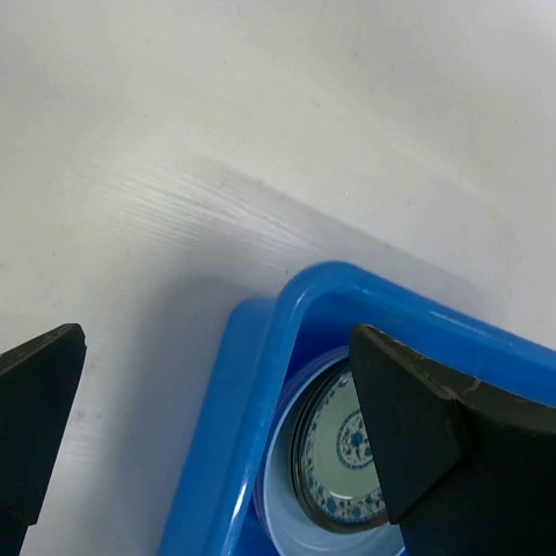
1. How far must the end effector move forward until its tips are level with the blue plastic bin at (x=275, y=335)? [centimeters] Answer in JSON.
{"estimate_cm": 5.3}
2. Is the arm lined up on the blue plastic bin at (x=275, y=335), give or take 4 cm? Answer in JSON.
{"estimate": false}
